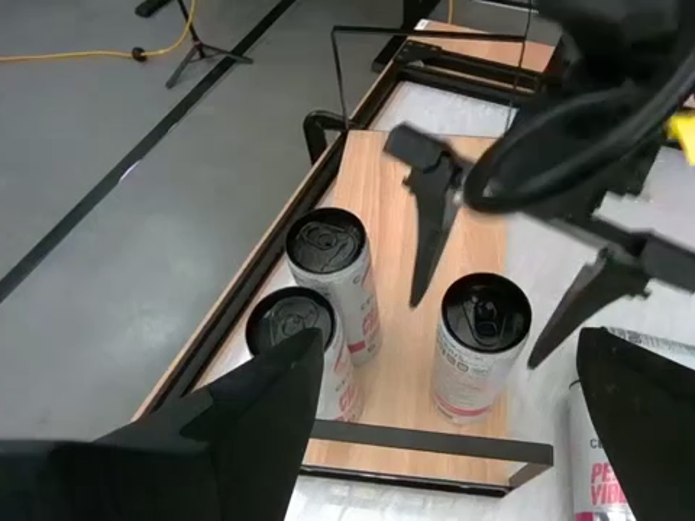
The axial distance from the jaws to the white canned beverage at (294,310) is 16.2 cm.
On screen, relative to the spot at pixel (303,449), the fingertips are higher.
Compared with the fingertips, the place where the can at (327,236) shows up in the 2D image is higher.
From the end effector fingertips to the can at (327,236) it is 21.9 cm.
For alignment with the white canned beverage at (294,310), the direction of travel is left.
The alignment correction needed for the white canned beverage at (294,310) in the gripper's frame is 7.7 cm left and 6.8 cm down.
